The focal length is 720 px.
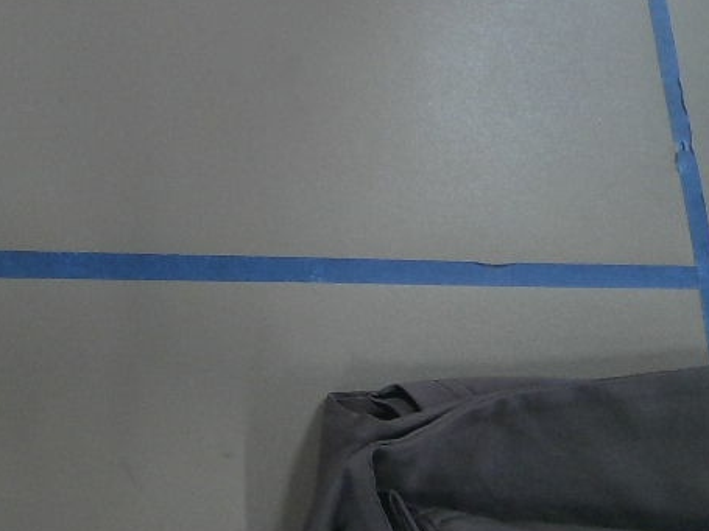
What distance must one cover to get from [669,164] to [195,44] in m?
0.212

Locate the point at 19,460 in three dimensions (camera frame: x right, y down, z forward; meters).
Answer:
(-0.112, 0.065, 0.247)

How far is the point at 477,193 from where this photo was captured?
300mm

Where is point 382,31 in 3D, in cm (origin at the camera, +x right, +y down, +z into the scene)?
(1.2, -10.2, 31.3)

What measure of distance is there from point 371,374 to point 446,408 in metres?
0.031

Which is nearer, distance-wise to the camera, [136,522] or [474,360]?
[136,522]

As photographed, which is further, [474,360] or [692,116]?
[692,116]

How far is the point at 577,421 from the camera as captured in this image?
0.281m

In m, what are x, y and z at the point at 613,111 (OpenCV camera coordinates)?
(0.116, -0.069, 0.322)

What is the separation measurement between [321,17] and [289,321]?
13.3cm

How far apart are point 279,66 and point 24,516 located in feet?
0.631

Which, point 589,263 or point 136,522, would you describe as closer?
point 136,522

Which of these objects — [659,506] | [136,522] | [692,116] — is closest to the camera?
[136,522]

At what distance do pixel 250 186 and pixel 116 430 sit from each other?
103mm

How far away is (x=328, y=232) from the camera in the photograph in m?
0.286

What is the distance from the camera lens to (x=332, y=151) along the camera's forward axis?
29.5 cm

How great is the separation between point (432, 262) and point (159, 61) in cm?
13.7

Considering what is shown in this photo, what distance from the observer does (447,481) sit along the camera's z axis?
266 millimetres

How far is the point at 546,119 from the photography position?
315 millimetres

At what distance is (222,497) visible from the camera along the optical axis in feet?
0.836

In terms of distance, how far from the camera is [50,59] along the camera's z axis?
286 millimetres

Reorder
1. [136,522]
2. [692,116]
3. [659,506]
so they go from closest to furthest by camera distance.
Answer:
[136,522] → [659,506] → [692,116]

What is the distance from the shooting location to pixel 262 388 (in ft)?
0.874
